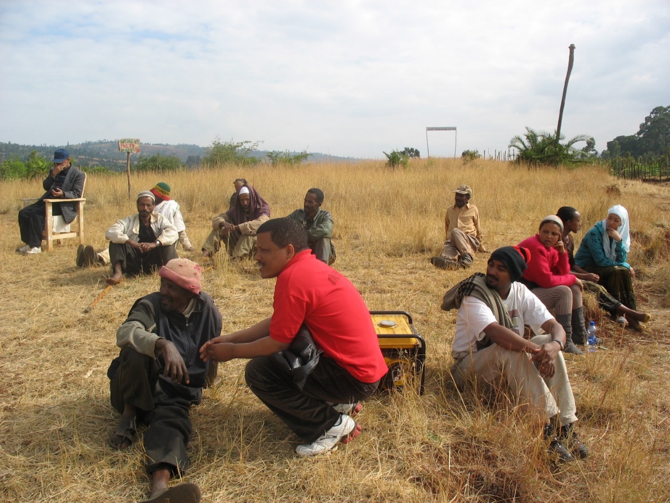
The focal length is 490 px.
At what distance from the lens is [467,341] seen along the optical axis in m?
3.29

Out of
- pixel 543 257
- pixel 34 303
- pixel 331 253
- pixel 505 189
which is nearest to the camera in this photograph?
pixel 543 257

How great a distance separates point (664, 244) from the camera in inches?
293

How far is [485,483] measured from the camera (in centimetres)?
254

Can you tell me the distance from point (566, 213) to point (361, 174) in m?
10.2

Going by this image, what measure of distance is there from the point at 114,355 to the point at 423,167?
50.0ft

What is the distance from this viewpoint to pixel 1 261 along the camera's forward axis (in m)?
7.14

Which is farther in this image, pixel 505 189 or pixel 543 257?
pixel 505 189

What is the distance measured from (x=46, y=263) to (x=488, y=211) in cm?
850

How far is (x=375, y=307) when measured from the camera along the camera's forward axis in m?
5.21

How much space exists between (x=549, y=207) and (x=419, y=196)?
9.49 feet

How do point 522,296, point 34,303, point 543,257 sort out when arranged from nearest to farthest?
point 522,296 < point 543,257 < point 34,303

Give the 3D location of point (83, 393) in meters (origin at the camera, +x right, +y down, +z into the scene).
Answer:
(-1.76, 0.99, 3.40)

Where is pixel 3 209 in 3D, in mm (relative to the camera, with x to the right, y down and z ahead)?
(-8242, -1048, 12125)

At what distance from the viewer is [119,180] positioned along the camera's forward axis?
14.6 m

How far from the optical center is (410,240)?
26.3 feet

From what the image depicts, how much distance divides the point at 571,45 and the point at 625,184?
8.33m

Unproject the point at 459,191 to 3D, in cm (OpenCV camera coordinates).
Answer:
(187, -90, 736)

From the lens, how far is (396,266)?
7055 mm

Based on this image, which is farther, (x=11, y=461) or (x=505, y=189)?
(x=505, y=189)

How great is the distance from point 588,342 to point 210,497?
3.62 metres

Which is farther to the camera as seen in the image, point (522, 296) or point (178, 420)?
point (522, 296)

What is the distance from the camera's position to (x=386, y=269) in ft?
22.4
